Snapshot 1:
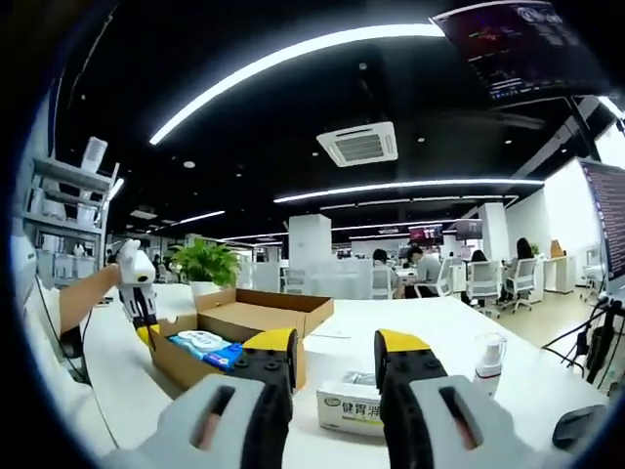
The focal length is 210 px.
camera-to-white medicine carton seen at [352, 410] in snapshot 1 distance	165 mm
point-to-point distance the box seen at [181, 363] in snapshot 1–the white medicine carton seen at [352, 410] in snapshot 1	244 mm
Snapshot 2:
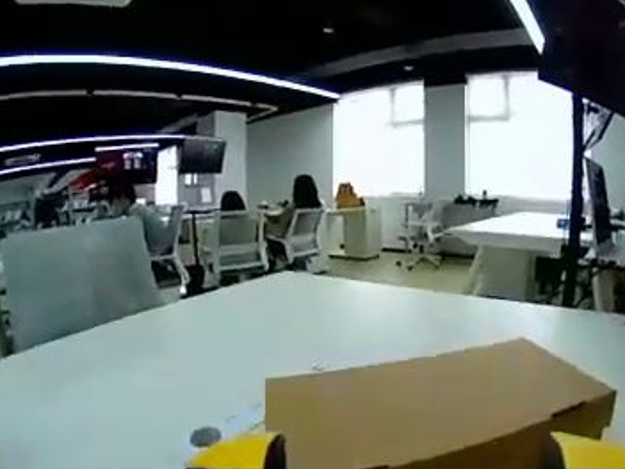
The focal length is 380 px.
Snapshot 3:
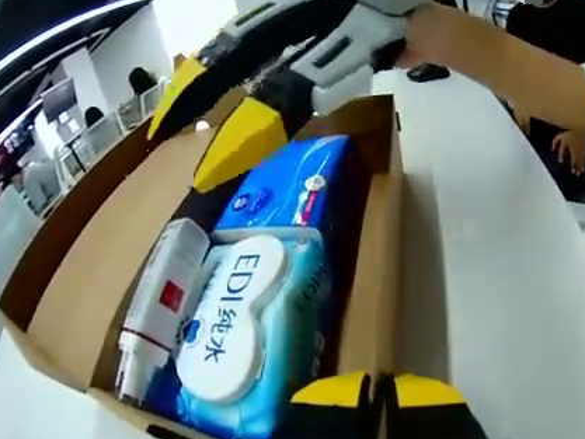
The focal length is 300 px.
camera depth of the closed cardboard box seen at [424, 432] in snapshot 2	236 mm
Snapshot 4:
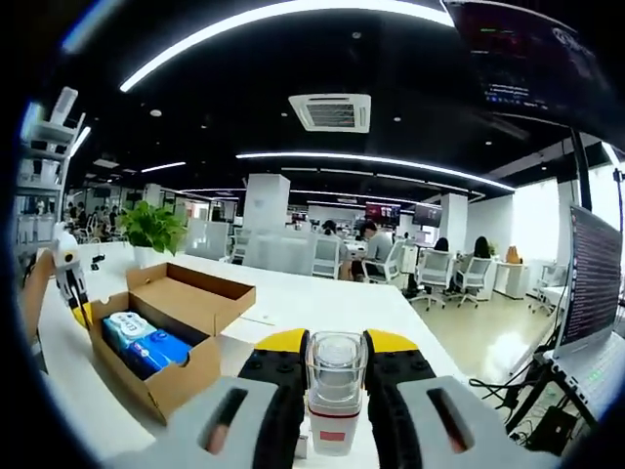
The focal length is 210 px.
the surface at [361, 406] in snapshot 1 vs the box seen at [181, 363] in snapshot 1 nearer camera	The surface at [361, 406] in snapshot 1
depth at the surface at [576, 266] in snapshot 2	845 mm
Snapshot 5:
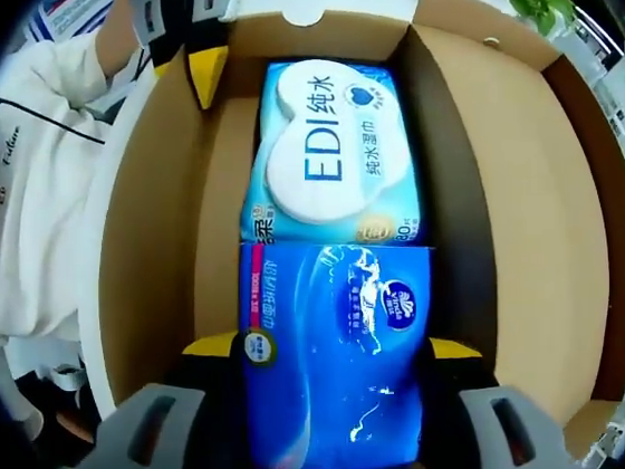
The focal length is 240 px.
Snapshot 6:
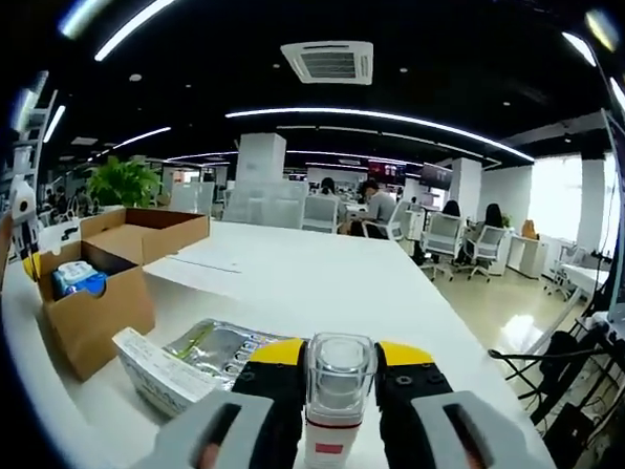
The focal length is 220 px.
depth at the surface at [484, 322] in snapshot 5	70 mm
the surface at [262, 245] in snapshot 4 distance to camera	1252 mm
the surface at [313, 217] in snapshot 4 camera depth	4058 mm
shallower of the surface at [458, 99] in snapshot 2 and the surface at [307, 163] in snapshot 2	The surface at [458, 99] in snapshot 2
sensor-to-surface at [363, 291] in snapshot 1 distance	1196 mm
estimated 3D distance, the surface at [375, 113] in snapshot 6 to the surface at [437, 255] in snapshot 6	2537 mm
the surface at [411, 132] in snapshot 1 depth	2331 mm
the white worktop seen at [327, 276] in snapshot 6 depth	501 mm
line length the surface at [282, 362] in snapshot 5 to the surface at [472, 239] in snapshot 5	95 mm
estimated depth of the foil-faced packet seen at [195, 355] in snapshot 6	199 mm
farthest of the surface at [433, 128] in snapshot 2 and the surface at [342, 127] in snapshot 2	The surface at [342, 127] in snapshot 2
